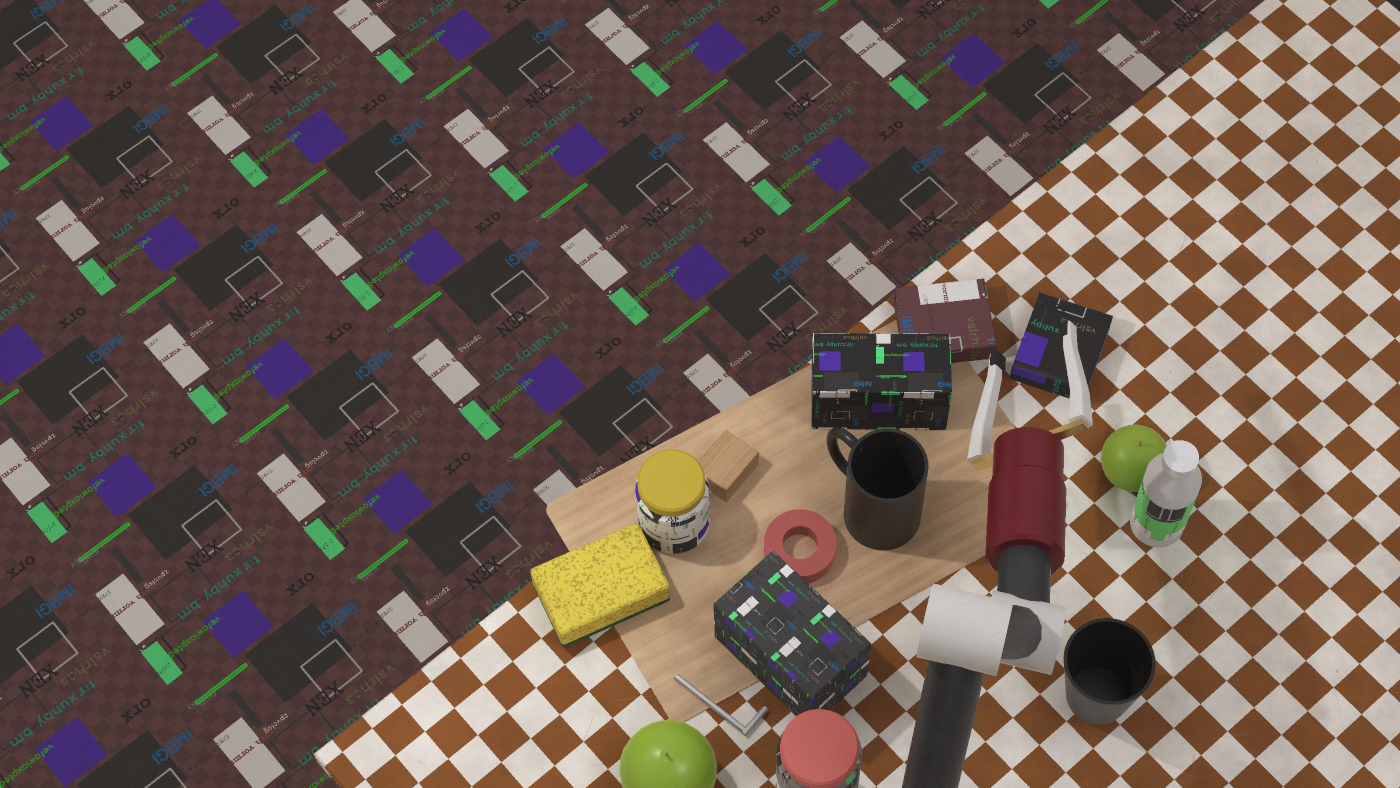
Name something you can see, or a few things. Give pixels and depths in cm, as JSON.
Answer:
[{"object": "mug", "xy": [882, 476], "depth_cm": 226.7}]

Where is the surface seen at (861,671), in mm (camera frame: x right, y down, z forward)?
(139, 239, 2170)

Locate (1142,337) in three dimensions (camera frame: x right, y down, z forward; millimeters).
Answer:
(412, -53, 2341)

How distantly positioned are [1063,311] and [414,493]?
116.7 cm

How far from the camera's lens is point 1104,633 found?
2.144 m

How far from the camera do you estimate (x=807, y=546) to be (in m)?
2.253

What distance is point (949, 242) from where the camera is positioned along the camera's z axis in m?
3.381

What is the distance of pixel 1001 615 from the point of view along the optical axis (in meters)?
1.796

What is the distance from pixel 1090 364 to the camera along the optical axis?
7.545 ft

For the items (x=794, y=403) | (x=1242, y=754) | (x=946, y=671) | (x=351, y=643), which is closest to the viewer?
(x=946, y=671)

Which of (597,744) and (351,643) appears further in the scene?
(351,643)

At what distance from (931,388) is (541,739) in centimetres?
46.1

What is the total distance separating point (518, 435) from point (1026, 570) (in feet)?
4.470

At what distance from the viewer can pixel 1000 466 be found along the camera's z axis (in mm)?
2069

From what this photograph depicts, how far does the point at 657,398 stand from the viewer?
328.6 cm

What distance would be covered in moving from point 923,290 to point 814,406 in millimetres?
167

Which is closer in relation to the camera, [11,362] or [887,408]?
[887,408]

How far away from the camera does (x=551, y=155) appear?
345.3 cm
